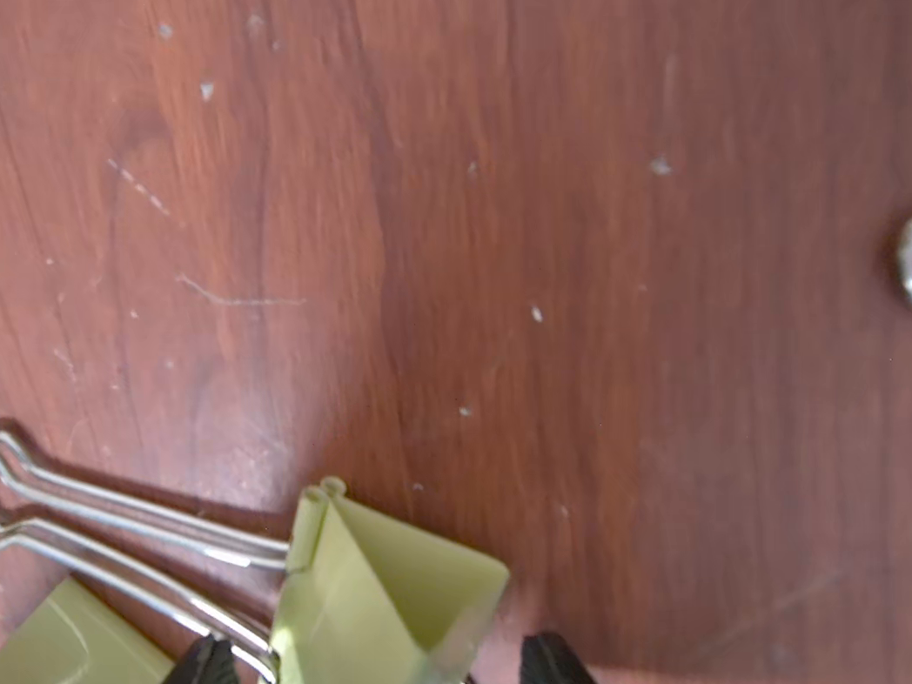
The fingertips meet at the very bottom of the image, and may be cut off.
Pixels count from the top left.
Question: Up or down, in the image from the gripper's camera, to point the fingers at the pale yellow clip near (385, 586)?
Answer: up

Question: Give me the depth of the pale yellow clip near (385, 586). Give it in cm. Roughly is fine. Say it as you would aloud.
Answer: eight centimetres

